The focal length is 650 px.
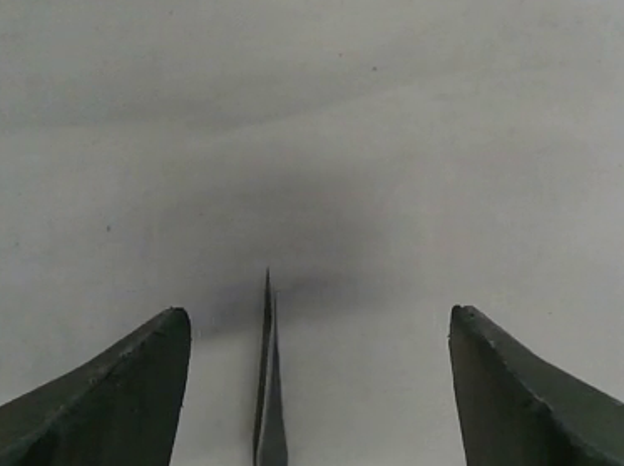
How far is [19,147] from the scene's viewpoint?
0.152 m

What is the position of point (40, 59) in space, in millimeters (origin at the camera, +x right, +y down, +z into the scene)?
(-59, -38, 146)

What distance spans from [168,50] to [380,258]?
0.251 ft

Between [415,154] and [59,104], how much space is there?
0.087 metres

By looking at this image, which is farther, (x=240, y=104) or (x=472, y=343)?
(x=240, y=104)

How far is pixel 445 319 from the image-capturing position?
7.50 inches

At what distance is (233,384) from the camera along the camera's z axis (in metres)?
0.184

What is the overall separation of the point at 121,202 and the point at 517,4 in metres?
0.111

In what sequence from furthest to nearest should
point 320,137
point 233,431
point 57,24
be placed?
point 233,431
point 320,137
point 57,24

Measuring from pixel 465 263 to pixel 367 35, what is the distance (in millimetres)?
70

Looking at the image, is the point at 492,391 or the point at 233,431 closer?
the point at 492,391

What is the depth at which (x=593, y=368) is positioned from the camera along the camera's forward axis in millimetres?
209

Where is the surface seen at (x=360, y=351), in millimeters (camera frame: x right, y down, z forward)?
(14, 34, 188)

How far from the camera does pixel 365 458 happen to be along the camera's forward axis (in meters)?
0.202

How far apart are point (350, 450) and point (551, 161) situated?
0.105 metres

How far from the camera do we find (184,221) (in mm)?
165

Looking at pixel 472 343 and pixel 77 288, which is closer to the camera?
pixel 472 343

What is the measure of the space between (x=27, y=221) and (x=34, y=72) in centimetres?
3.5

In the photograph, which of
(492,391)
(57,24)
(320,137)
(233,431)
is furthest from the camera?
(233,431)

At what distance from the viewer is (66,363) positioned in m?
0.172

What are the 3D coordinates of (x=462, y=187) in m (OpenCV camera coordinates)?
(0.041, -0.012, 0.177)

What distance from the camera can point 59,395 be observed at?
0.320ft

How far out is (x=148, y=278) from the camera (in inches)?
6.63
